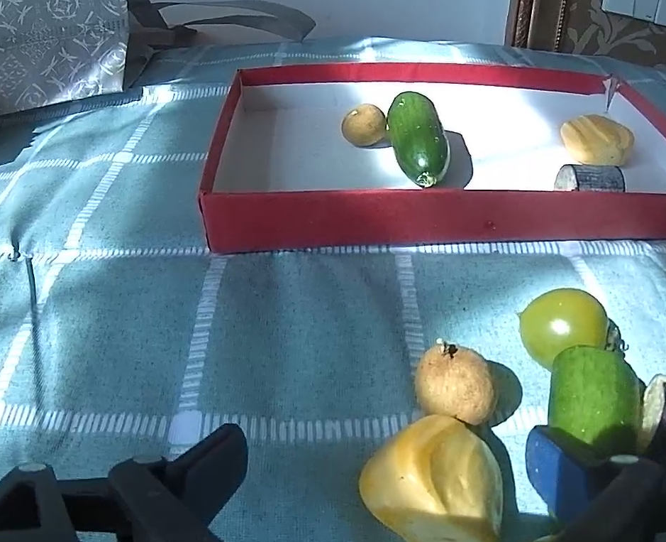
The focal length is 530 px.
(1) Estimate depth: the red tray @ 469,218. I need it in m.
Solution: About 0.248 meters from the camera.
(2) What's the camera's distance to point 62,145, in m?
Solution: Somewhere near 0.364 meters.
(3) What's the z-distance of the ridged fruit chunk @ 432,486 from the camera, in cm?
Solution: About 13.4 centimeters from the camera.
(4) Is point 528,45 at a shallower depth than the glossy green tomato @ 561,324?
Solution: nope
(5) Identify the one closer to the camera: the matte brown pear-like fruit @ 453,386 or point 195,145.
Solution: That's the matte brown pear-like fruit @ 453,386.
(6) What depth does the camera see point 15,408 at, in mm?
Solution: The camera is 183 millimeters from point 15,408.
